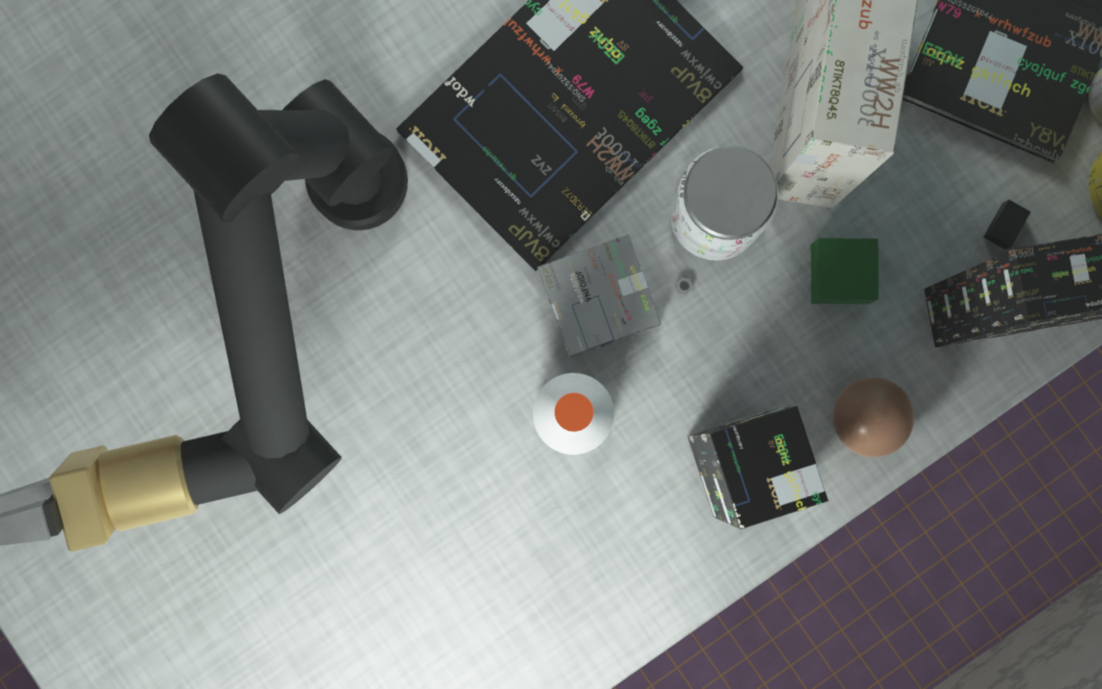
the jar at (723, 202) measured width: 8 cm.
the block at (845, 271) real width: 5 cm.
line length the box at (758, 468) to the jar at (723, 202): 22 cm.
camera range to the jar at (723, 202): 126 cm.
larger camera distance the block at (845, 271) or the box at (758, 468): The block.
